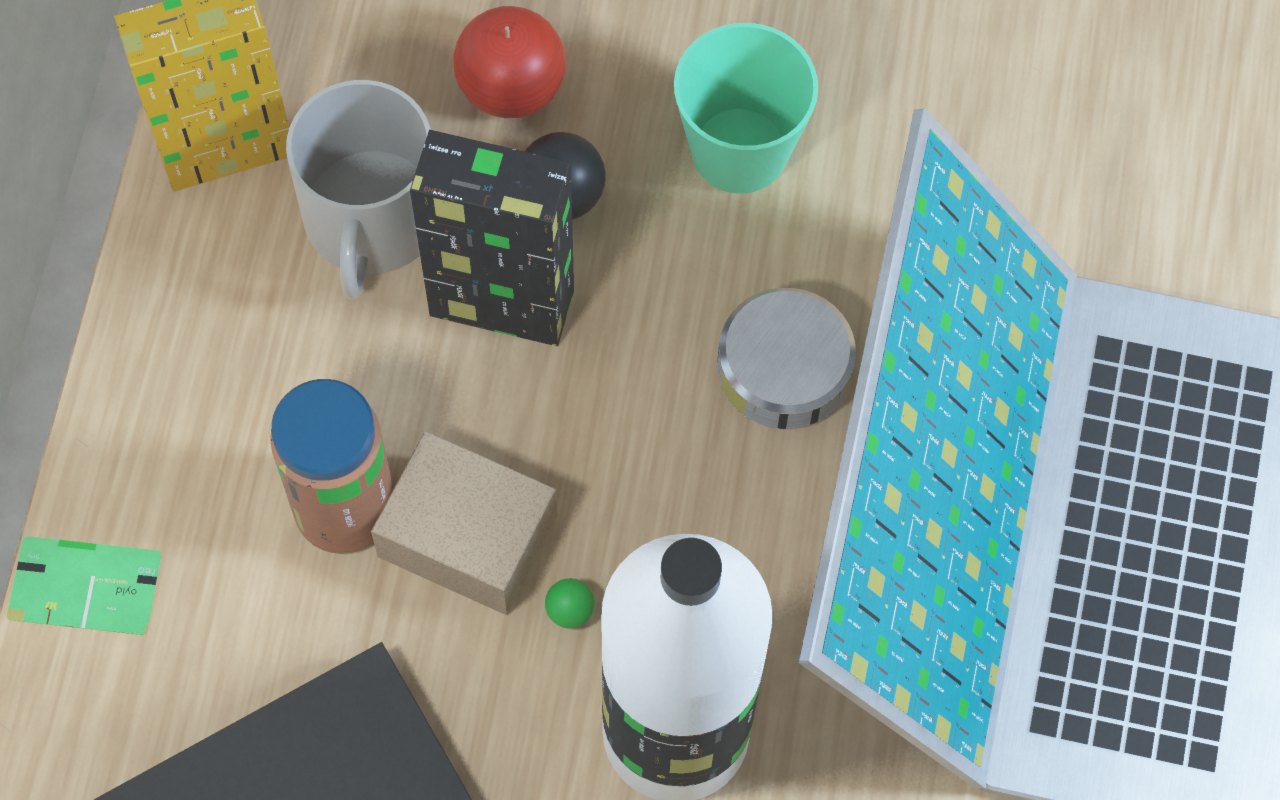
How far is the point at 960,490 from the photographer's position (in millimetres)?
1529

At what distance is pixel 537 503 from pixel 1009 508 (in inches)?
11.21

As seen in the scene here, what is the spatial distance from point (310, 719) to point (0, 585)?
3.237ft

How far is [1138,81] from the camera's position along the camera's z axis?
1.73m

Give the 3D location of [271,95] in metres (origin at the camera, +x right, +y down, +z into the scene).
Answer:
(-0.229, -0.189, 1.624)

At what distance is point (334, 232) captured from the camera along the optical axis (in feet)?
5.33

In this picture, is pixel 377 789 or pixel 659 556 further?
pixel 377 789

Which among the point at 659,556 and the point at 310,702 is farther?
the point at 310,702

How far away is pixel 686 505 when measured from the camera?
161.7 centimetres

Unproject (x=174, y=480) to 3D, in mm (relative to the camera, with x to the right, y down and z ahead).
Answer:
(-288, 50, 1619)

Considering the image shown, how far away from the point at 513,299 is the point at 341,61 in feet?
0.78

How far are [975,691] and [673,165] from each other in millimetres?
406

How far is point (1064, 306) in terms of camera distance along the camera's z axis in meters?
1.65

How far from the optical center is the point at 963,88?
1.73 metres

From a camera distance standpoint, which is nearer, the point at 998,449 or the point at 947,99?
the point at 998,449

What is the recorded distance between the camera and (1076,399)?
163.3cm

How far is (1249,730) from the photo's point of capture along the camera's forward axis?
5.102ft

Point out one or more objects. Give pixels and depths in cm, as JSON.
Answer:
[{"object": "cup", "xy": [744, 103], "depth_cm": 171.1}, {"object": "box", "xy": [465, 522], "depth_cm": 155.8}]
